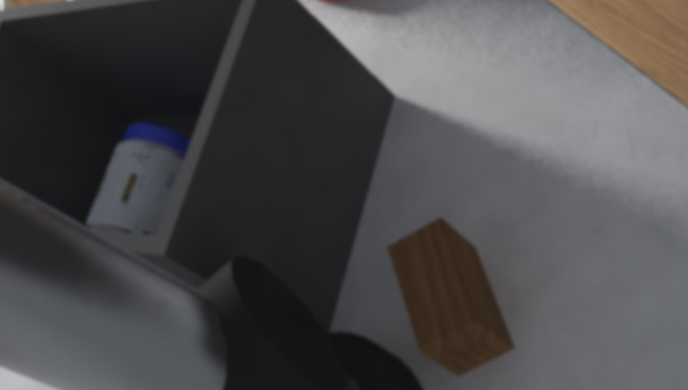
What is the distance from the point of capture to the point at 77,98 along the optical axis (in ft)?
2.816

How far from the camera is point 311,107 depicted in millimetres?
667

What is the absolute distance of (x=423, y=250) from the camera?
61.1cm

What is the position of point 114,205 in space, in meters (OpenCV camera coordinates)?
(-0.181, 0.008, 0.761)

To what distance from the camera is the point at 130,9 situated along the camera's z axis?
0.707 metres

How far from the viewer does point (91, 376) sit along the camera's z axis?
444 millimetres

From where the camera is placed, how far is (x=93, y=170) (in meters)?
0.876

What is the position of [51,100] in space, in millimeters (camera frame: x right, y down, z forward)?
(-255, -82, 836)

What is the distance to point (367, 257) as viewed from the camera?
0.699m

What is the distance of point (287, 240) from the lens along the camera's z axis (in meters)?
0.650

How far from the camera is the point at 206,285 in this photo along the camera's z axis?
52.8 centimetres

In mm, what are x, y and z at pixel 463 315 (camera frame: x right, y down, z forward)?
(69, 69, 577)
